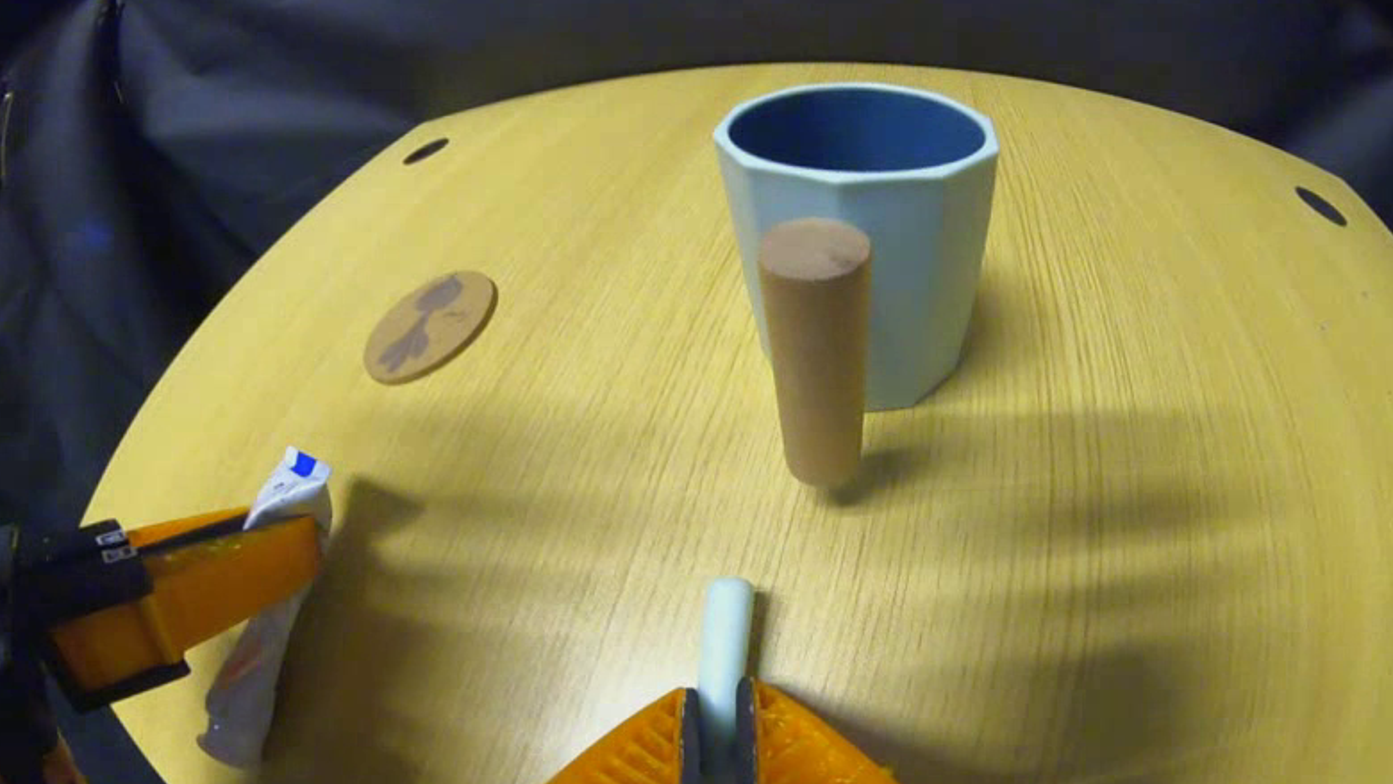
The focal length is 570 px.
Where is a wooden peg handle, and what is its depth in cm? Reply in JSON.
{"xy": [815, 340], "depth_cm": 10.5}
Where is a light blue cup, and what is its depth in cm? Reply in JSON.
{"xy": [925, 268], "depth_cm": 12.9}
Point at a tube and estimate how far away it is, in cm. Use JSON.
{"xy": [258, 642], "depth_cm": 15.3}
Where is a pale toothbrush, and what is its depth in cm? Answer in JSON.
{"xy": [725, 629], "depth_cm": 14.5}
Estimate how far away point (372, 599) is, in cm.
18.6
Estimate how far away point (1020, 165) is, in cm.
25.5
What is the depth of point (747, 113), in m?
0.136
